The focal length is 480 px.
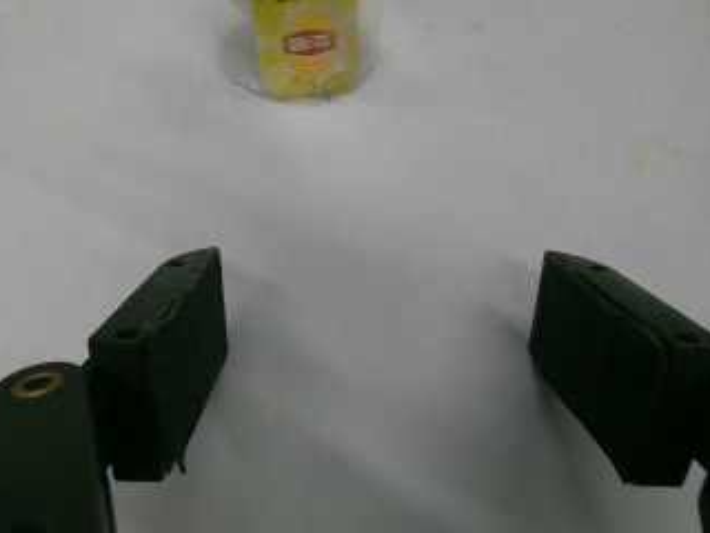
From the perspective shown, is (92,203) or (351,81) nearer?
(92,203)

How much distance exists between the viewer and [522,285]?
113 millimetres

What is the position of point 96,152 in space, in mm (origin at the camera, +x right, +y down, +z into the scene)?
(-70, -31, 127)

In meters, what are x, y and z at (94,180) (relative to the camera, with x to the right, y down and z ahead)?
(-0.068, -0.022, 0.123)

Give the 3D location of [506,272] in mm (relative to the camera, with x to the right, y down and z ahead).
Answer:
(36, 1, 114)

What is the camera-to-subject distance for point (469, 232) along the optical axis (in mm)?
119

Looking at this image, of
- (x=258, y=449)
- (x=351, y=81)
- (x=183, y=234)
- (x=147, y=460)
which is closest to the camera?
(x=147, y=460)

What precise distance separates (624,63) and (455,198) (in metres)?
0.079

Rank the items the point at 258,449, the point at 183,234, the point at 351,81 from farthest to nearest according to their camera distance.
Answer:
the point at 351,81 → the point at 183,234 → the point at 258,449

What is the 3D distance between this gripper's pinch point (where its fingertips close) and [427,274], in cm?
1.3

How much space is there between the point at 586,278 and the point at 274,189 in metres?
0.076

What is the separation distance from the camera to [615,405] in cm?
7.2

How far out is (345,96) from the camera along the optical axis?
0.461 feet

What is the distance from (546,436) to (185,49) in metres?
0.145

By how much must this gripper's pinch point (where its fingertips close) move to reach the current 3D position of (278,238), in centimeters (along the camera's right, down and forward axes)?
(-2.4, -1.3, 0.4)

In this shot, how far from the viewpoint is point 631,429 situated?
6.9 centimetres

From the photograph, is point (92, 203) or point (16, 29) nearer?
point (92, 203)

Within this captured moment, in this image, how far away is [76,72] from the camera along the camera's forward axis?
5.58 inches

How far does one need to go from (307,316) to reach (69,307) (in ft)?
0.175

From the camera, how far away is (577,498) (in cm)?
9.2

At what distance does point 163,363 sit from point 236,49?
0.385 ft

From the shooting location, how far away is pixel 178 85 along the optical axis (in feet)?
0.461

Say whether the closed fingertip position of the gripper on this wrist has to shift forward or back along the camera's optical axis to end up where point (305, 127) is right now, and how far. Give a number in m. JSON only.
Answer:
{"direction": "forward", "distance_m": 0.021}

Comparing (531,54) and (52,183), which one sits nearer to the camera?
(52,183)

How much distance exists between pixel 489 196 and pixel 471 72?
0.047m

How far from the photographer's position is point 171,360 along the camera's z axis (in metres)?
0.067

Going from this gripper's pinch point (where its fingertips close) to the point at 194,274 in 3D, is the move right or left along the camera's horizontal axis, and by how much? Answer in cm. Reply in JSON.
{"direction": "left", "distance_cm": 3.2}
